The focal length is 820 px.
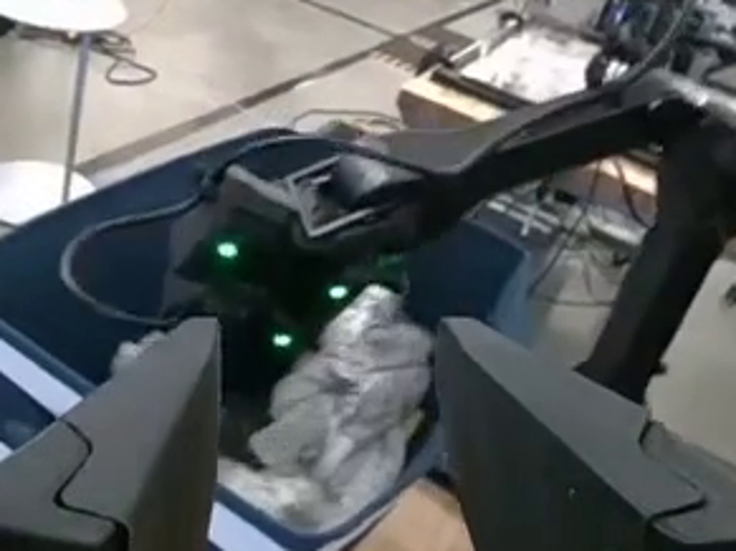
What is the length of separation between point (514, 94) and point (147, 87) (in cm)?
205.6

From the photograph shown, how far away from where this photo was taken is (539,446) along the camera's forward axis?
7.9 cm

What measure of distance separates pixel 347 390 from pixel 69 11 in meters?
2.062

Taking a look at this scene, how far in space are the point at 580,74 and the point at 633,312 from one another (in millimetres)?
1607

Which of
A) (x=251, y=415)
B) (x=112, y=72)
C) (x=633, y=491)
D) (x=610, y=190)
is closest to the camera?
(x=633, y=491)

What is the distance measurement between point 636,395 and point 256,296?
13.47 inches

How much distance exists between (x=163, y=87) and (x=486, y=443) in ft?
11.863

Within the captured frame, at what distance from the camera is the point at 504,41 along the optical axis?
7.373 feet

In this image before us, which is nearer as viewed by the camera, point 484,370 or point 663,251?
point 484,370

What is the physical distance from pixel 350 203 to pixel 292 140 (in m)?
0.186

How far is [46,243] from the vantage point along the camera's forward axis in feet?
1.710

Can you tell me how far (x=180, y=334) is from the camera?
9.6cm

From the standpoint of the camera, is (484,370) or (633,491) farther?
(484,370)

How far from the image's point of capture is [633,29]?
2.216m

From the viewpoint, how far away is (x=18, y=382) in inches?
17.52

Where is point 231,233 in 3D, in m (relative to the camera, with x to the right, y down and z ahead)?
(-0.085, -0.026, 0.495)

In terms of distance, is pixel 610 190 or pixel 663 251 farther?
pixel 610 190

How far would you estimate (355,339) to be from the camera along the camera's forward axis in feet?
1.661

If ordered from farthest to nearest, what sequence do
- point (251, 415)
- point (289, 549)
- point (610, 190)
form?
point (610, 190) → point (251, 415) → point (289, 549)

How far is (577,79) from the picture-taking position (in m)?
2.105

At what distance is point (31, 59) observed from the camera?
11.449ft

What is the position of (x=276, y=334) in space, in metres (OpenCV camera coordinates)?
(-0.059, 0.037, 0.523)

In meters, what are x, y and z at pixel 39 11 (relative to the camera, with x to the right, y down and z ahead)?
(-0.923, -0.741, 2.156)
